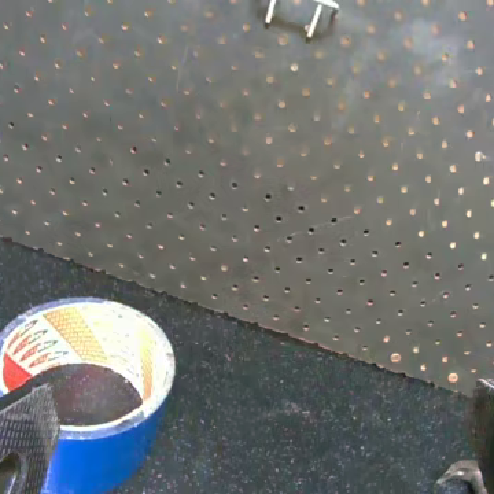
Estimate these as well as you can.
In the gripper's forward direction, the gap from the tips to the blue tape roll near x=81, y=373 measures 13cm.
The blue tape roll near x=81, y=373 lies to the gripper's left.
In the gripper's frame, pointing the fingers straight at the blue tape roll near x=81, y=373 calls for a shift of 11cm left and 12cm down.
